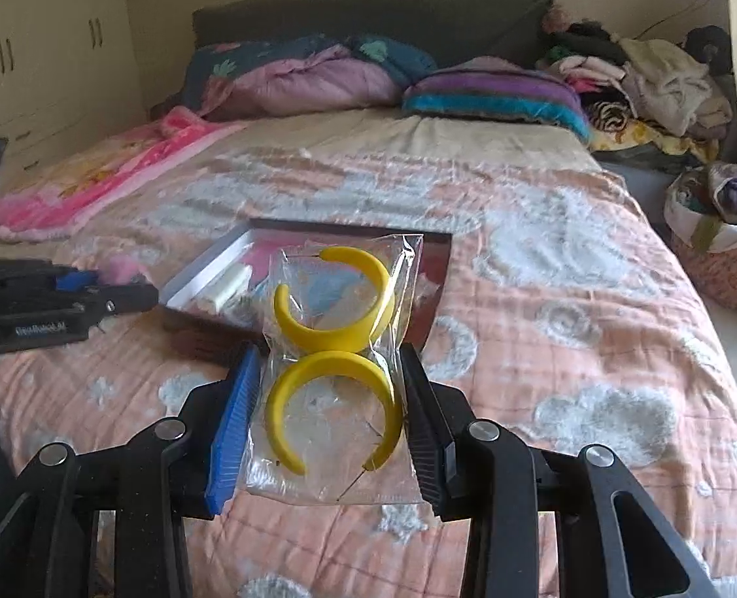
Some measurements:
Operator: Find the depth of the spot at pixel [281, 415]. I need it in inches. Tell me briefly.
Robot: Along the camera's viewing axis, the spot at pixel [281, 415] is 4.3 inches out.
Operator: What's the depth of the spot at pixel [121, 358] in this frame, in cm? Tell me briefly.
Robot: The z-distance from the camera to the spot at pixel [121, 358] is 38.1 centimetres.
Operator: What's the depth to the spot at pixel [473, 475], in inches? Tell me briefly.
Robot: The camera sees the spot at pixel [473, 475] at a depth of 2.9 inches.
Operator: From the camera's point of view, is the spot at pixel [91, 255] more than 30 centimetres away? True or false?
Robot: true
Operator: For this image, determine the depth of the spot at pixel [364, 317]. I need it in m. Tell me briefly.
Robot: Measured from the camera, the spot at pixel [364, 317] is 0.117 metres away.
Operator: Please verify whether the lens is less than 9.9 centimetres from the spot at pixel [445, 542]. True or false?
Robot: false
